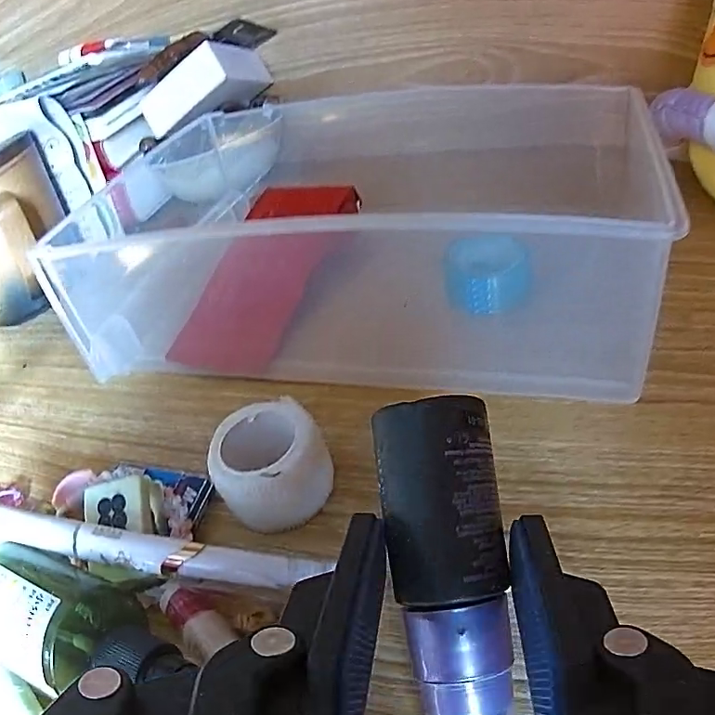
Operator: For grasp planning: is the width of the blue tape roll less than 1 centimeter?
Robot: No.
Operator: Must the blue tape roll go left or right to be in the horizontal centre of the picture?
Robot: Left.
